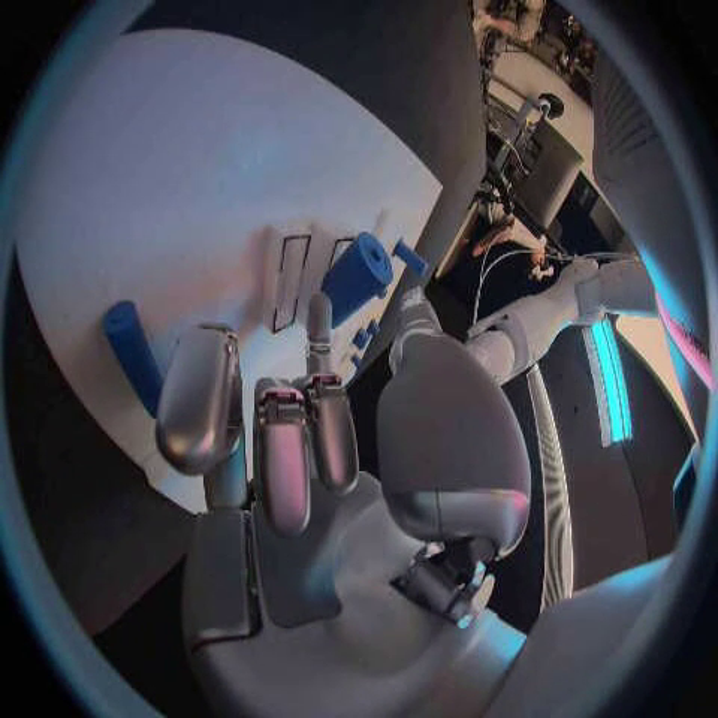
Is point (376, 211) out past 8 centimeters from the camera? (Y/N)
Y
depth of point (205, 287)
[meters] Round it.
about 0.08 meters
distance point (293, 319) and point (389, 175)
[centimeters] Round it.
about 12 centimeters
